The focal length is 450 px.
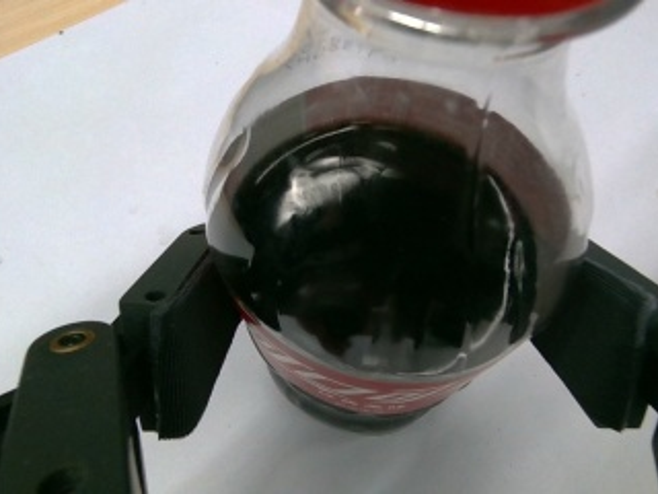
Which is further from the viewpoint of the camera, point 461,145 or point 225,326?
point 225,326

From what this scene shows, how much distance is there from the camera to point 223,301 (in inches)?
3.73

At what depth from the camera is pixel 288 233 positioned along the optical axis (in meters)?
0.07

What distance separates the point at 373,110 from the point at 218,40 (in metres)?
0.20

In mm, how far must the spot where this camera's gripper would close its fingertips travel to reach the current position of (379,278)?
43

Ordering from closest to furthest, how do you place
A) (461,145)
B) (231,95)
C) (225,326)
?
(461,145)
(225,326)
(231,95)

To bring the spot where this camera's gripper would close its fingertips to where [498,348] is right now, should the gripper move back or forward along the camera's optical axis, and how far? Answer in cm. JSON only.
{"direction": "back", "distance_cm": 3.6}

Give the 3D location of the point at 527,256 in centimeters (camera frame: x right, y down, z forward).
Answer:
(3.2, 0.2, 7.1)

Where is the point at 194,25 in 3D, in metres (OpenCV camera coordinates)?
(-0.072, -0.118, 0.241)

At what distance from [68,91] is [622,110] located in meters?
0.27

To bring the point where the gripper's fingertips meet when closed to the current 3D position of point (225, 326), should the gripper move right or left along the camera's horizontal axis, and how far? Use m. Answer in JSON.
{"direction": "left", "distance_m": 0.037}

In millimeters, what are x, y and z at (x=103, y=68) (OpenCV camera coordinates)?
(-112, -89, 226)

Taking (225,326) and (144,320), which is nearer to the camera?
(144,320)

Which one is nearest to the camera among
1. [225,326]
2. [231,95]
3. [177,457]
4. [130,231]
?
[225,326]

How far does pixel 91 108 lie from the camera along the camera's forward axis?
0.21 metres

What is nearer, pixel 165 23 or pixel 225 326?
pixel 225 326

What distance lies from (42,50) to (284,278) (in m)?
0.24

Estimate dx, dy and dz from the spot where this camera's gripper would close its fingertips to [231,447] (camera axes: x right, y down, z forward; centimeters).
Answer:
(-4.7, 6.4, 3.7)

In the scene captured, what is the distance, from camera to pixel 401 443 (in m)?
0.15

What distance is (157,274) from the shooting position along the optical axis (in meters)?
0.08

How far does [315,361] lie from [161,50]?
0.702 ft

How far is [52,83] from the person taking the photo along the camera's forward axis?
22.1 centimetres

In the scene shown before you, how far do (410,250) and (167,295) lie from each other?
0.04 metres

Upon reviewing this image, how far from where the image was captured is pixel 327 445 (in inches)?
5.82

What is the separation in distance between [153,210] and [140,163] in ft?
0.09

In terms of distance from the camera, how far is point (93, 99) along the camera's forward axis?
0.22 m

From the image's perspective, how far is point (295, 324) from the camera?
0.07 meters
